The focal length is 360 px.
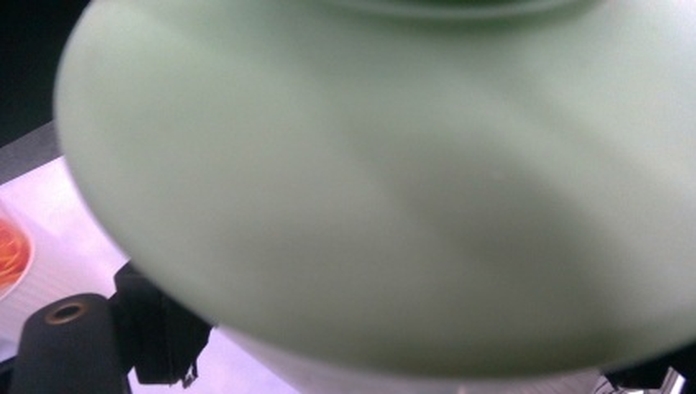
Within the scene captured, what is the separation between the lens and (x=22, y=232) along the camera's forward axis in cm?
20.9

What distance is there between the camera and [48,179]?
0.378 meters

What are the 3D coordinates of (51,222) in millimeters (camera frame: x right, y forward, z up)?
(-293, 350, -26)

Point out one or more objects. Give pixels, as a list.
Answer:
- green bottle [394, 204]

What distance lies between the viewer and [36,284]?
0.213 m

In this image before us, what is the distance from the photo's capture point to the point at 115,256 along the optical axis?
0.330m

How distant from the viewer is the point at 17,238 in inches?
7.90

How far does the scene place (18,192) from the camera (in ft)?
1.206

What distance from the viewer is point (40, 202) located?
36.2cm

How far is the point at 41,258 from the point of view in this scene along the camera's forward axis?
215 millimetres
